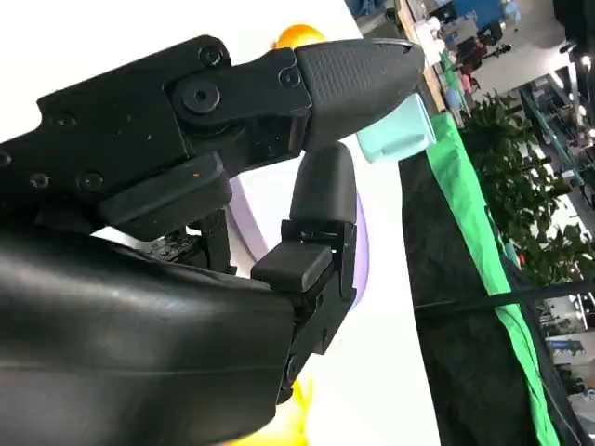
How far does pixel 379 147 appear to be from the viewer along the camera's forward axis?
585 mm

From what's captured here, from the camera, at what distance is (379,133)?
1.900 feet
